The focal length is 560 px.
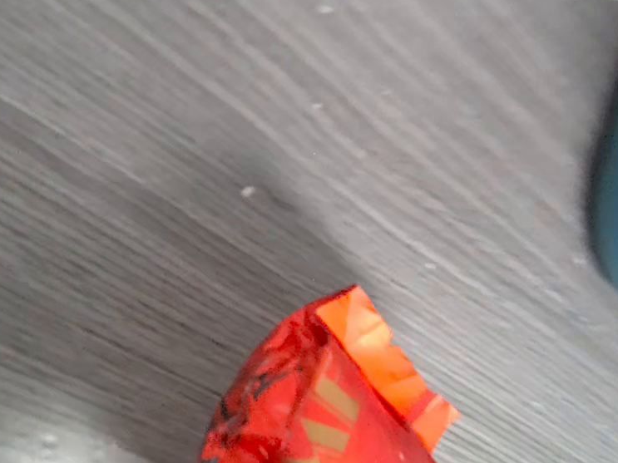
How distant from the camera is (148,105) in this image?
0.120m

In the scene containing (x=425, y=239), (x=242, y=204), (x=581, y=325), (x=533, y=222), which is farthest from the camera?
(x=581, y=325)

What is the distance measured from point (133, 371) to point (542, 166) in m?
0.143

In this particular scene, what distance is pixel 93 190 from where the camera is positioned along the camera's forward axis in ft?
0.376

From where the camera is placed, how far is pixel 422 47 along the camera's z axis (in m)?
0.162

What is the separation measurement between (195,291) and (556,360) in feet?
0.460

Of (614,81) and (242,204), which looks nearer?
(242,204)

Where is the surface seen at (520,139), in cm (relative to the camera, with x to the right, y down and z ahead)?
(6.3, -2.6, 18.7)

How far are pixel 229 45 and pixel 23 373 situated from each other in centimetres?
8.2

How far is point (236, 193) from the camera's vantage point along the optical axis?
0.134 metres

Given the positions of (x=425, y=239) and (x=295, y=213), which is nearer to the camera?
(x=295, y=213)

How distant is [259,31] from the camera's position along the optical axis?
0.134m

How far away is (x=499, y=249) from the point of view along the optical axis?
7.37 inches

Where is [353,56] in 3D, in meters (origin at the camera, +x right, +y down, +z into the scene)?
(0.010, -0.042, 0.150)

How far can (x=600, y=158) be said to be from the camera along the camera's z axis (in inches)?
8.31

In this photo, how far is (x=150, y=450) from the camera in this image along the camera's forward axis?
126 mm

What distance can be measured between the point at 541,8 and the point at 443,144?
5.4cm

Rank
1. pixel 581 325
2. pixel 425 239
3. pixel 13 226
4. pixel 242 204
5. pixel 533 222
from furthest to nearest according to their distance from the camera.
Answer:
pixel 581 325
pixel 533 222
pixel 425 239
pixel 242 204
pixel 13 226

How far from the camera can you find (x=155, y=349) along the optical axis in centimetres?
12.5

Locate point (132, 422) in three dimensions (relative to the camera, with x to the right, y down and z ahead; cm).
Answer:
(-4.1, 4.2, 12.3)

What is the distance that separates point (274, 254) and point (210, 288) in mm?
19

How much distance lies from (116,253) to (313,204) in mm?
53

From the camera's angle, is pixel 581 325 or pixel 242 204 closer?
pixel 242 204
